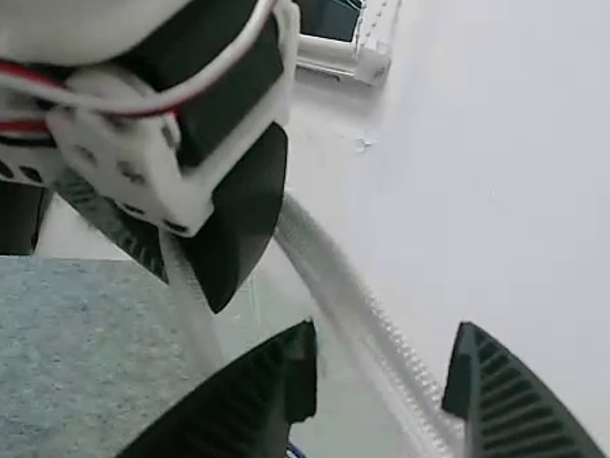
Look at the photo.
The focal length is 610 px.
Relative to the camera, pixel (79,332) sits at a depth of 40.4 centimetres.
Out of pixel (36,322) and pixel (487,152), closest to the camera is pixel (36,322).
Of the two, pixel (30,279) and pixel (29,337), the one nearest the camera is pixel (29,337).
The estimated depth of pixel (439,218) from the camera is 51.6 centimetres.
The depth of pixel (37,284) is 44.5 centimetres.
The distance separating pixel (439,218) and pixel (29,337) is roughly 31.5 centimetres.
